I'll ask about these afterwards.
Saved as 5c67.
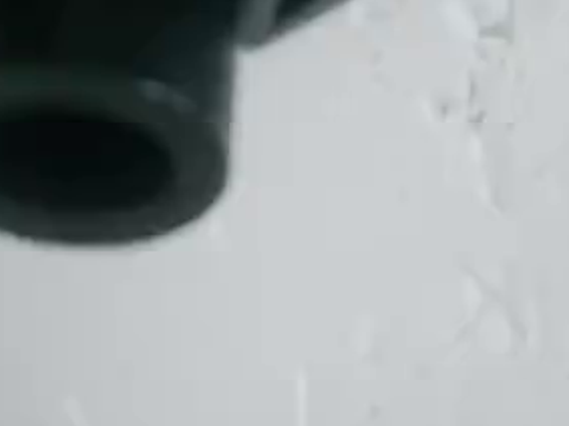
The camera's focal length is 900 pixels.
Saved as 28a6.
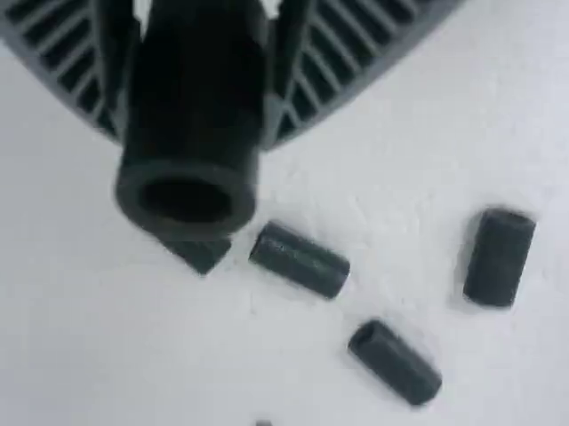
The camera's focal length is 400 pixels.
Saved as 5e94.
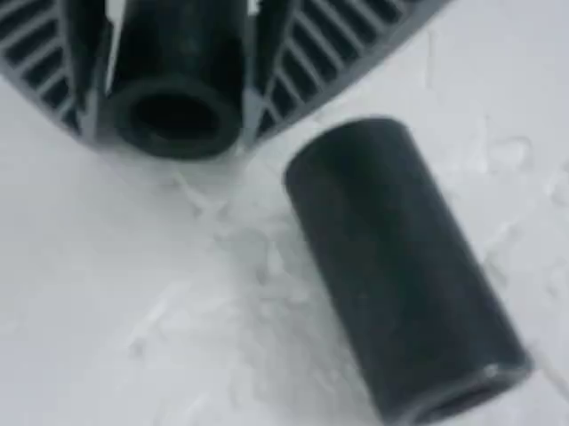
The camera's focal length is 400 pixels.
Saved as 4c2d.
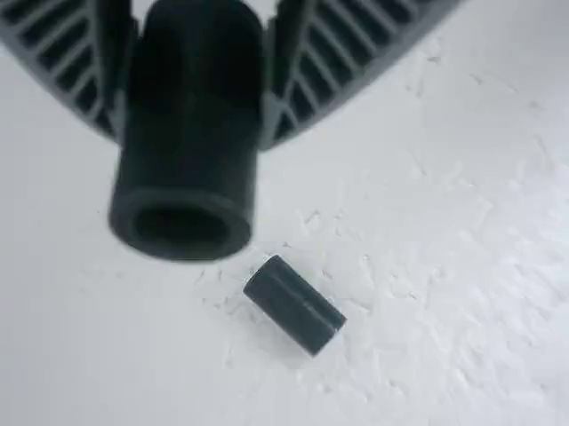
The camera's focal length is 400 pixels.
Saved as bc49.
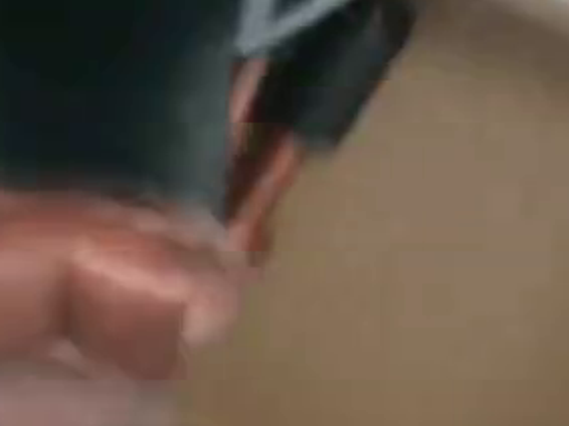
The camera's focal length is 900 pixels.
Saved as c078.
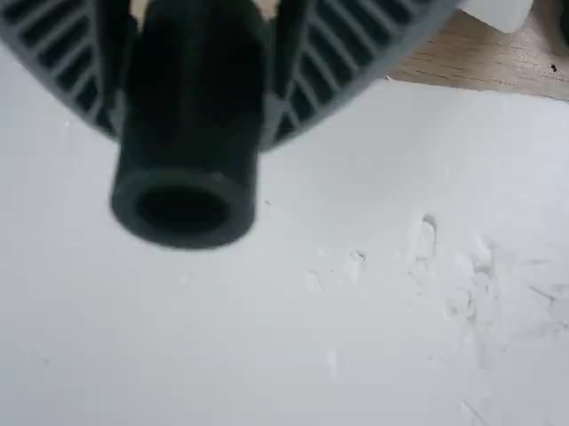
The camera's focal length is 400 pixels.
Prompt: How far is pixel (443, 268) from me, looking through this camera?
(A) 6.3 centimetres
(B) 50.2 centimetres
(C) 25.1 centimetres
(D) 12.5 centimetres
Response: (C)

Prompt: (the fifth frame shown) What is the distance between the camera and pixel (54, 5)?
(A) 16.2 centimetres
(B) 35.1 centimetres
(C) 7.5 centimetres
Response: (C)

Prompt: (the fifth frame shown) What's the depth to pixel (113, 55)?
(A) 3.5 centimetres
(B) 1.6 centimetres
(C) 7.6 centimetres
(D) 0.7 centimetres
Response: (C)

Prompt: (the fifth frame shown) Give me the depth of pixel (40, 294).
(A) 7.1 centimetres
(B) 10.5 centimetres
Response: (A)

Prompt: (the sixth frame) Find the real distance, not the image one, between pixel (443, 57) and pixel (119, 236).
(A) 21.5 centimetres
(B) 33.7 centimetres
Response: (A)

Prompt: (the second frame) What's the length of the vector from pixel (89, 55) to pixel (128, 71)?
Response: 0.6 centimetres

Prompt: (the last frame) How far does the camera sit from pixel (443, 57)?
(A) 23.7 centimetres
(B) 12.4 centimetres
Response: (A)

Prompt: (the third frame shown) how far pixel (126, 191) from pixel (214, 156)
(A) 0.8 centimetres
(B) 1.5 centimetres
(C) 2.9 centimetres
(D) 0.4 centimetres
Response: (C)

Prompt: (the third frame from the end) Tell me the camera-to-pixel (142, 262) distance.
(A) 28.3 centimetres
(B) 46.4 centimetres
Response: (A)

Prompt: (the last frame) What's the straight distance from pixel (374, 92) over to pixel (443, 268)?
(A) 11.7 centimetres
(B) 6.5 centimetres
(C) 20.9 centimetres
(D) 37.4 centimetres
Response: (A)

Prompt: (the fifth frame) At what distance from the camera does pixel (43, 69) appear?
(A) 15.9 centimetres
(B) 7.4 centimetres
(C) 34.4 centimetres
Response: (B)

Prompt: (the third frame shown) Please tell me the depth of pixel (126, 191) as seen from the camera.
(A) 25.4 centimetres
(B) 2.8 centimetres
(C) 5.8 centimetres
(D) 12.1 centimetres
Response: (D)

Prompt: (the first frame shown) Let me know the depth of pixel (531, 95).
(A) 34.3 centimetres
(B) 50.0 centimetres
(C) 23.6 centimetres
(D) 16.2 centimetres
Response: (C)

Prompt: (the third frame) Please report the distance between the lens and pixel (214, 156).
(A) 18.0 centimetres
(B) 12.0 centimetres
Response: (B)

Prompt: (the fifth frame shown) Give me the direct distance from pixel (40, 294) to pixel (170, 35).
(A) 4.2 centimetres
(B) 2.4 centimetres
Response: (B)

